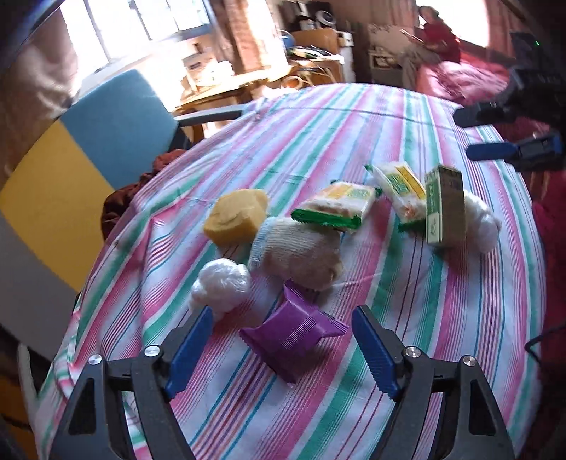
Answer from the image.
Looking through the camera, point (235, 366) is about 156 mm away.
The distance separating point (108, 353) and point (158, 333) is roughly 100 mm.
Point (419, 356) has a depth from the camera of 65 mm.
The distance from point (235, 366) to point (181, 185) is 276 mm.
